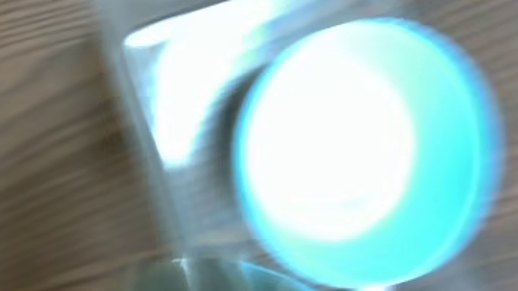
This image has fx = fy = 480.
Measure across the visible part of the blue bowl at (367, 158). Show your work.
True span ~ 12.0 cm
Edges: (356, 21), (377, 283)
Apparent span = sqrt((377 - 356)**2 + (283 - 21)**2) = 263 px
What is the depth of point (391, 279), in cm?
22.3
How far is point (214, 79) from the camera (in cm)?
26.9
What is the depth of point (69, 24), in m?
0.26
